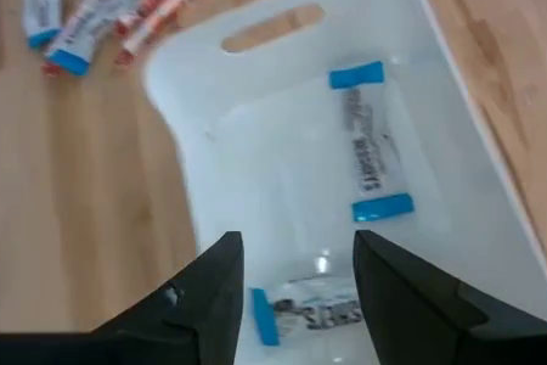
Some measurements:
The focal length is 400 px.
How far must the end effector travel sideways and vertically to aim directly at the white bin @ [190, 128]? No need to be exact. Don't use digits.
six centimetres left, then zero centimetres up

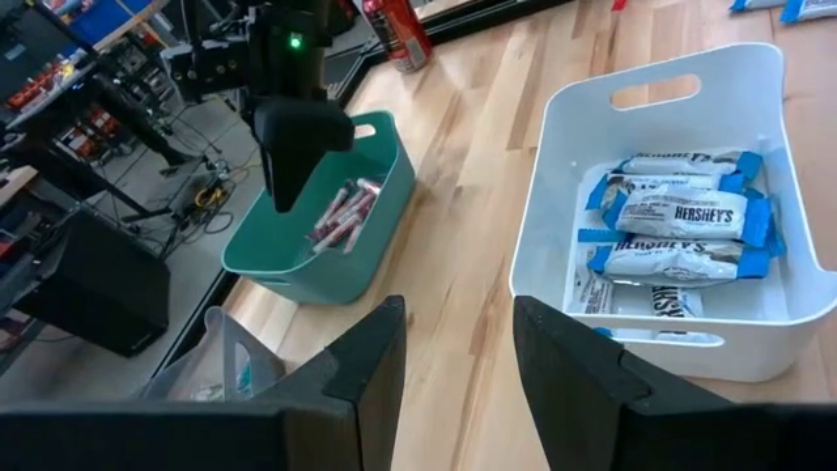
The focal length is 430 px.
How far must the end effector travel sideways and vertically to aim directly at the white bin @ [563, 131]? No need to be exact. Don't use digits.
ten centimetres right, then two centimetres up

